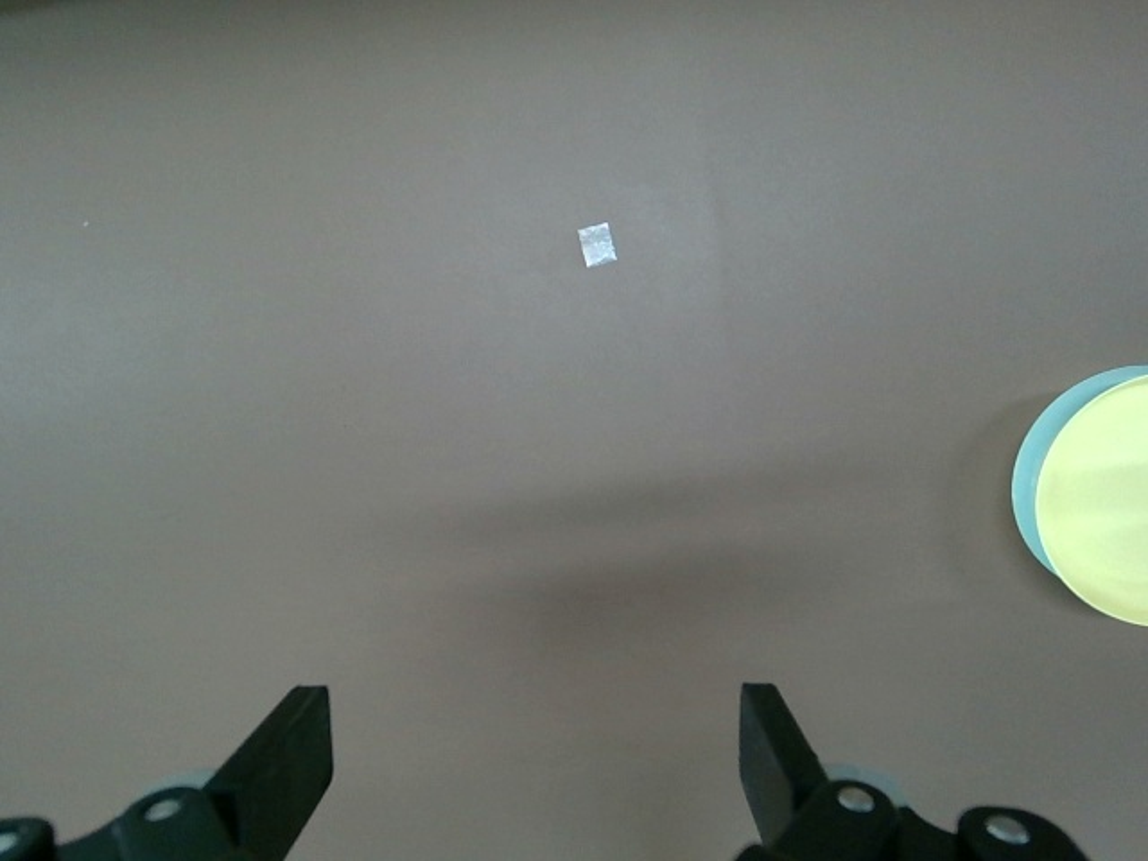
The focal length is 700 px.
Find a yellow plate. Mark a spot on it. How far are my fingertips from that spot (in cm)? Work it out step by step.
Where the fingertips would meet: pixel (535, 701), depth ≈ 16.4 cm
Yellow plate: pixel (1095, 474), depth ≈ 52.3 cm
Forward = object depth - fingertip depth = 52.3 - 16.4 = 35.9 cm
Right of the fingertips ≈ 40.1 cm
Down from the fingertips ≈ -3.5 cm
Straight-line distance = √(forward² + right² + down²) = √(35.9² + 40.1² + (-3.5)²) = 53.9 cm
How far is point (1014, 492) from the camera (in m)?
0.540
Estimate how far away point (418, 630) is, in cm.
59.6
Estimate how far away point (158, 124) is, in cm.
54.4
